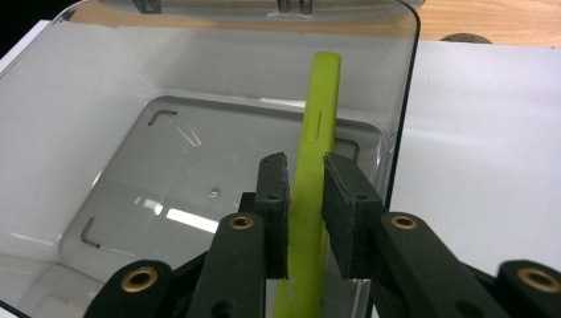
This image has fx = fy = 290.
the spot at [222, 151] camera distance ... 23.3 cm
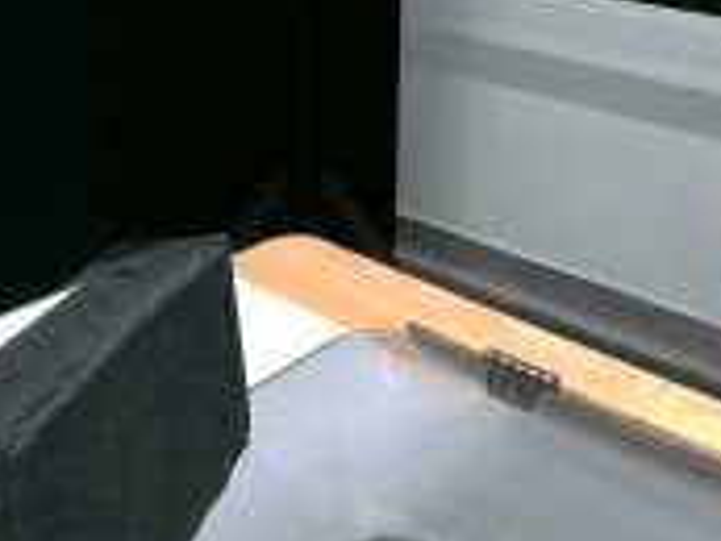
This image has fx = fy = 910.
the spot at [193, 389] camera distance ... 9.0 cm
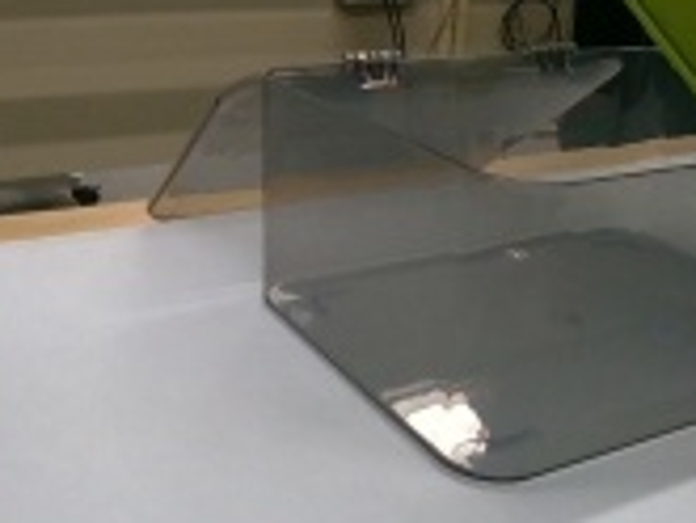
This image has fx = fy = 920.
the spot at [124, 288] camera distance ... 39.8 cm
